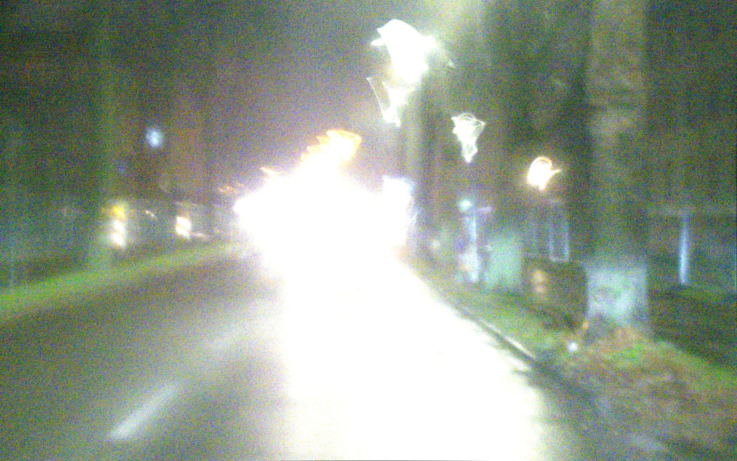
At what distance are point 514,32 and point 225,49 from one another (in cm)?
3376

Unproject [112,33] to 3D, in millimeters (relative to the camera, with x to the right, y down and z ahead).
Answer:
(-5749, -4318, 29772)

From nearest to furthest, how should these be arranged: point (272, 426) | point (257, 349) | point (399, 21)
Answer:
1. point (272, 426)
2. point (257, 349)
3. point (399, 21)

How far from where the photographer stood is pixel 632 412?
9749 millimetres

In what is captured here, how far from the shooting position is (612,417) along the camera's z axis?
9.86m

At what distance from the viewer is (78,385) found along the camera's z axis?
11157 millimetres

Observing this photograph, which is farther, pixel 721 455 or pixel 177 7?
pixel 177 7

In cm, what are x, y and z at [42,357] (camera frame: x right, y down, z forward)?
(-339, 137, 1376)

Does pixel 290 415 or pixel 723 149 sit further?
pixel 723 149

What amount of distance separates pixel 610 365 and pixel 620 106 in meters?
2.86

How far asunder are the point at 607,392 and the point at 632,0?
4702 mm

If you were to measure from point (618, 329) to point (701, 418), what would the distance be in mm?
3877

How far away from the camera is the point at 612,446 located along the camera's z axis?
8.62 metres

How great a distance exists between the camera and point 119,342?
1556cm

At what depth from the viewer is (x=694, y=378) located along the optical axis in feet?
36.9

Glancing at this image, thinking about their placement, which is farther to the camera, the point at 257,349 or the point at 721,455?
the point at 257,349

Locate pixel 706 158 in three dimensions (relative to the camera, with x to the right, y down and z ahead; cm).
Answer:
(1480, -292, 5710)

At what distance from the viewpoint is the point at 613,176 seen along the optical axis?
44.1ft

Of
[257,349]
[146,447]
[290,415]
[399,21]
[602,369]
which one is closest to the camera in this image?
[146,447]

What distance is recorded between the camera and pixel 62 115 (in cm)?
7816

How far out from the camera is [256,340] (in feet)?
50.1

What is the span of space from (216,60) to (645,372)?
4541 cm

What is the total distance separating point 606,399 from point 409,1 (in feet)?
122
